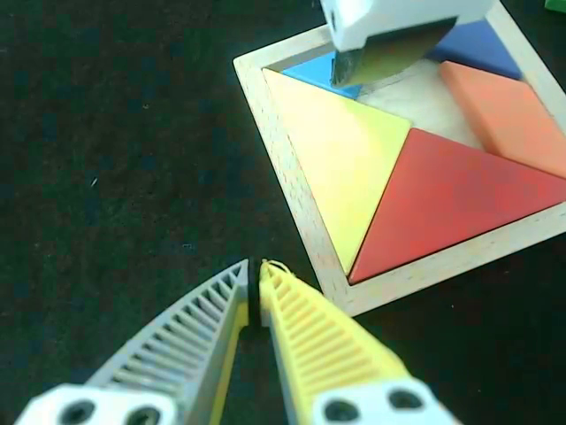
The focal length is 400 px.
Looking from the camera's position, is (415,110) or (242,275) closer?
(242,275)

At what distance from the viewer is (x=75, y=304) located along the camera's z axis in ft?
0.53

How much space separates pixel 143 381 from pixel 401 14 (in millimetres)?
97

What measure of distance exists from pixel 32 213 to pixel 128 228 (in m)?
0.04

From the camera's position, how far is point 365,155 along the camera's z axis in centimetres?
16.9

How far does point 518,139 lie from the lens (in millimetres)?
166

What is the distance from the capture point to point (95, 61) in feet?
0.64

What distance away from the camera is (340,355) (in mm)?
90

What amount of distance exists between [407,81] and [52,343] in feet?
0.60

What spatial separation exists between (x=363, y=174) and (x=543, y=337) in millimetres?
87

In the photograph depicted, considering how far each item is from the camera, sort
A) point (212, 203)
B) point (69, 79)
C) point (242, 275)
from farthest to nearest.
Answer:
point (69, 79), point (212, 203), point (242, 275)

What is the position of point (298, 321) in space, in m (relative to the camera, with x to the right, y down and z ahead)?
(0.006, 0.030, 0.104)

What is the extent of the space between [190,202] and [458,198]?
0.357 ft

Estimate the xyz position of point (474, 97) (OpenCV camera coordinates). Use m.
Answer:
(0.086, -0.047, 0.173)

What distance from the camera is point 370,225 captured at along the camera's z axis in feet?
0.53

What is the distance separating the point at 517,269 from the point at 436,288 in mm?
31

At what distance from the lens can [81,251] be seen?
16.6 cm

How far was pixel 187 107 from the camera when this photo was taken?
0.599 ft

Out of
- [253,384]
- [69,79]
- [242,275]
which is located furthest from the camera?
[69,79]

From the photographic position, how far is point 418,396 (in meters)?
0.07

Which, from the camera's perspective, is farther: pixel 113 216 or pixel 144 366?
pixel 113 216

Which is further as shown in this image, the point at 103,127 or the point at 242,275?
the point at 103,127

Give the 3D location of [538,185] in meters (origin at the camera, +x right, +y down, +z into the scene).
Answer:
(0.105, -0.009, 0.160)
